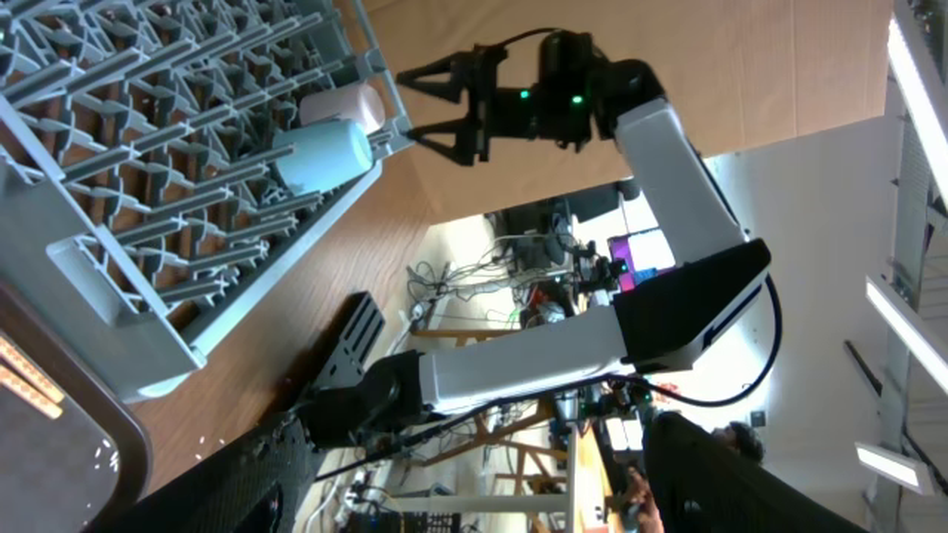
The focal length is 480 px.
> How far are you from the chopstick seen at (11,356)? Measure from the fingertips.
Roughly 14.1 inches.
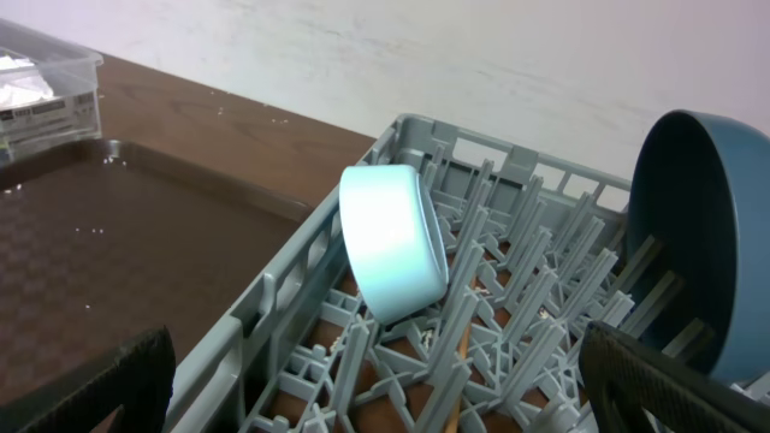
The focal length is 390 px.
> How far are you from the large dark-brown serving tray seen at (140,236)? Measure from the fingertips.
Roughly 12.7 inches.
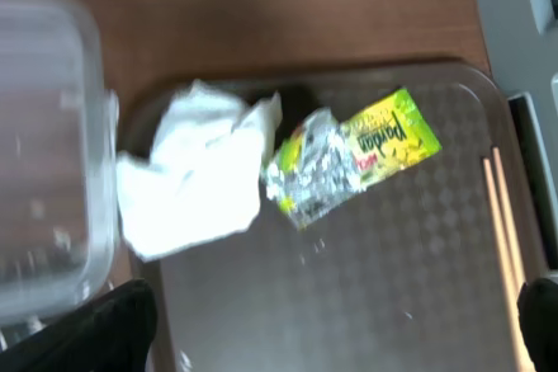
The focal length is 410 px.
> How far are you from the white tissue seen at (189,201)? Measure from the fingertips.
Roughly 7.4 inches.
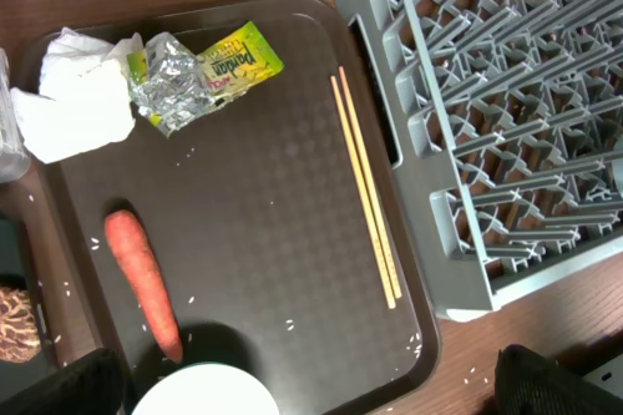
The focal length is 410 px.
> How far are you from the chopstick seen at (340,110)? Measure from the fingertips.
Roughly 13.4 inches.
